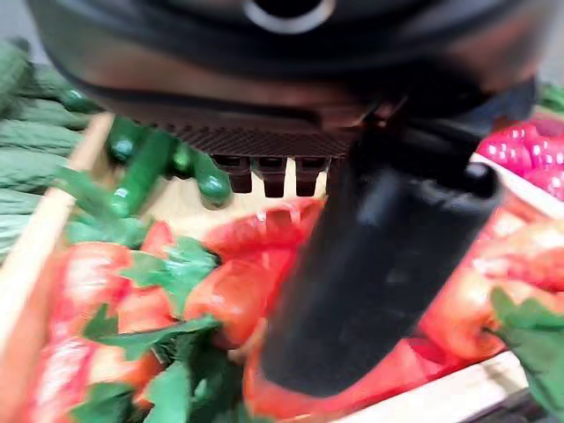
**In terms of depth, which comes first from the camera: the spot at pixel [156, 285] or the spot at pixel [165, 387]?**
the spot at pixel [165, 387]

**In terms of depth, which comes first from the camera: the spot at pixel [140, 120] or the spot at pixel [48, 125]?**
the spot at pixel [140, 120]

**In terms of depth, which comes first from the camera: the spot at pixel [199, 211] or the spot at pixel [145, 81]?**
the spot at pixel [145, 81]

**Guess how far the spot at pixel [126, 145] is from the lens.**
around 10.7 in

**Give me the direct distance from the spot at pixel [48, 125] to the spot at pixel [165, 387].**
around 13.6 in

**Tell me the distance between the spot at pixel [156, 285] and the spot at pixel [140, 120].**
around 4.5 in

